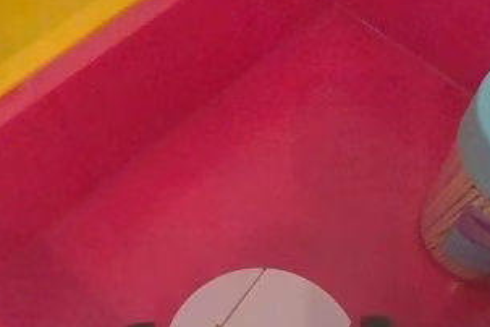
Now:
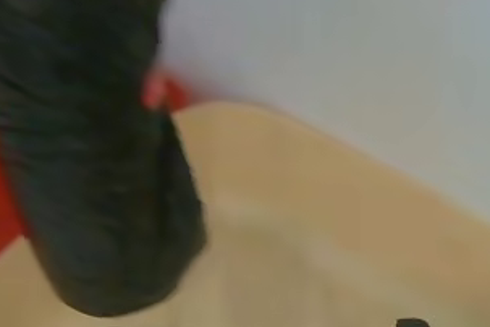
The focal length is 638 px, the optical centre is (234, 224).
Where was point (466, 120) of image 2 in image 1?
out of view
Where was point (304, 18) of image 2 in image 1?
out of view
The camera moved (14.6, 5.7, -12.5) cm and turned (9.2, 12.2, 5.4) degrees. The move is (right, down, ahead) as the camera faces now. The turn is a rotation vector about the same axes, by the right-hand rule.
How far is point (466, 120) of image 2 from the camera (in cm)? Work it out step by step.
In image 1: out of view, so can't triangulate
Depth ≈ 28.6 cm
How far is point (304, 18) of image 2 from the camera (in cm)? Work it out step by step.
In image 1: out of view, so can't triangulate
Depth ≈ 30.8 cm
